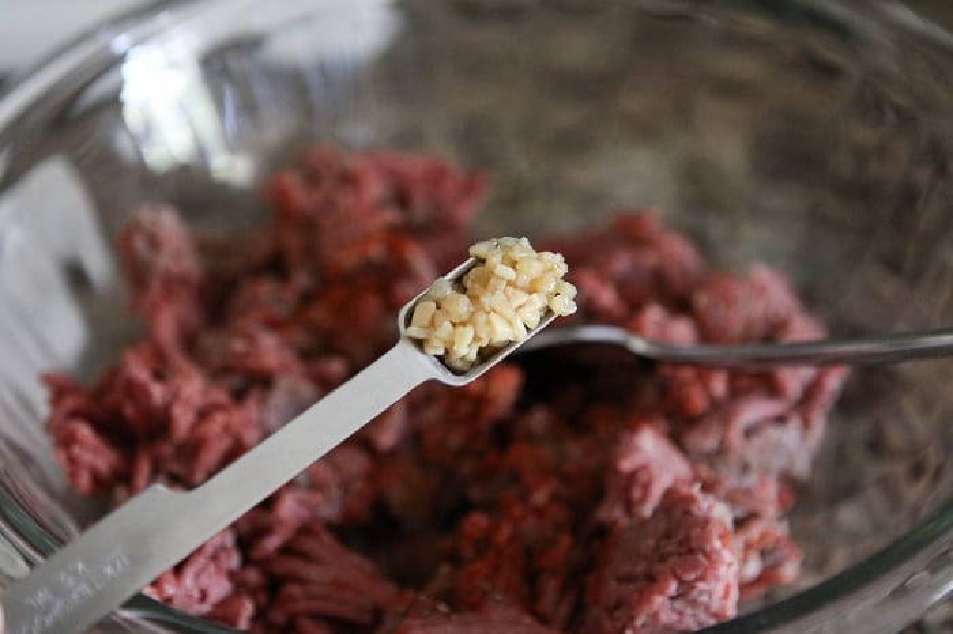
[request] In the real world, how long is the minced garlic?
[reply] approximately 2.9 centimetres
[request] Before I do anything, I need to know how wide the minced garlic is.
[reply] approximately 1.8 centimetres
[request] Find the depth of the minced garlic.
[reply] approximately 25.7 centimetres
